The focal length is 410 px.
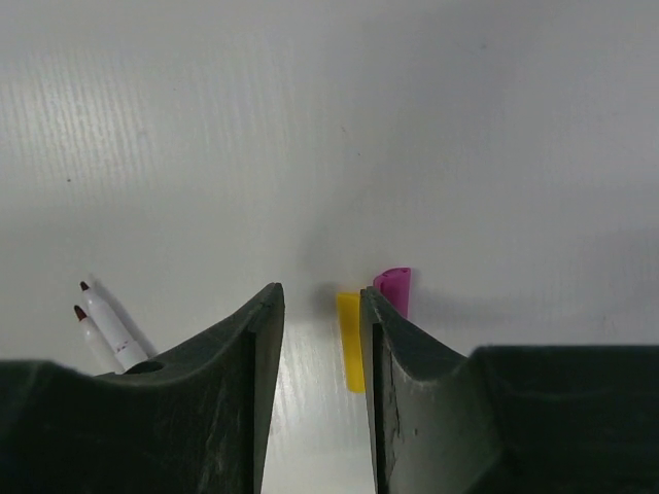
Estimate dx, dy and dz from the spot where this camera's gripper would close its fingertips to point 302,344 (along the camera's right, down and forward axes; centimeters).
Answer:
(-1.2, 2.6, 2.3)

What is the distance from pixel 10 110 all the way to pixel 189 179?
7.9cm

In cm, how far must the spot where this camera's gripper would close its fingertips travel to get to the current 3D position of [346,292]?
2.1

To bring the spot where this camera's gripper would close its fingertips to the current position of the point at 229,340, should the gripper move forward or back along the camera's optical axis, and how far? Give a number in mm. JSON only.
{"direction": "back", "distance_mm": 59}

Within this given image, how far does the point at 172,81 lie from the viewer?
0.160m

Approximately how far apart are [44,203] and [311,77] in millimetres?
123

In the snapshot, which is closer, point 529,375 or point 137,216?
point 529,375

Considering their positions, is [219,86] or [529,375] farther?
[219,86]

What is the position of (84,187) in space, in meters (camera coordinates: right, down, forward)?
(-0.105, -0.023, 0.167)

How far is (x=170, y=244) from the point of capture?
0.554 ft

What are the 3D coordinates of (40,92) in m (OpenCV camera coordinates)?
(-0.120, -0.062, 0.162)

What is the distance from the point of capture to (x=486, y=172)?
160mm

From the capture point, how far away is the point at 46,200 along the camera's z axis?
16.8 cm

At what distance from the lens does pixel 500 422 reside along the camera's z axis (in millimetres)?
37

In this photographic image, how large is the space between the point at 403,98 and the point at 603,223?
0.312ft

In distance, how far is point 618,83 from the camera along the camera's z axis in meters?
0.154

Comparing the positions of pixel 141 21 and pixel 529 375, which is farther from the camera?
pixel 141 21

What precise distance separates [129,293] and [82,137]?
67 millimetres

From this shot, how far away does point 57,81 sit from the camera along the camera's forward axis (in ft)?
0.530

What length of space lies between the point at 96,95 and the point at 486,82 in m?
0.155

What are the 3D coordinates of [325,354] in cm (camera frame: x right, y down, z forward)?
(-0.5, 4.7, 17.3)

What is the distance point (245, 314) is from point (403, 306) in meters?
0.076

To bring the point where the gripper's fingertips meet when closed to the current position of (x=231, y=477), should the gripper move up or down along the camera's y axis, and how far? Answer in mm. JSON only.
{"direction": "down", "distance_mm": 31}

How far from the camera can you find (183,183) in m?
0.165

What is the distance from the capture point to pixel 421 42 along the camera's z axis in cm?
15.5
